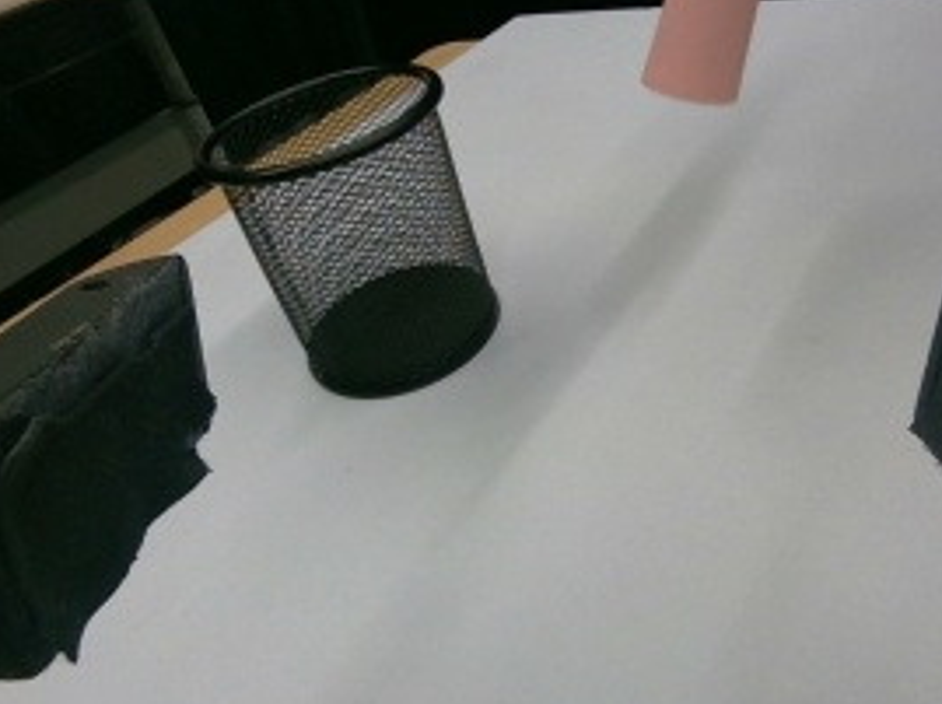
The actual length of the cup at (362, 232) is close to 12.8 cm.
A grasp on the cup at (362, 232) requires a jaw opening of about 7.7 cm.
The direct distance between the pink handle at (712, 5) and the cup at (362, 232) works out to 13.1 cm.
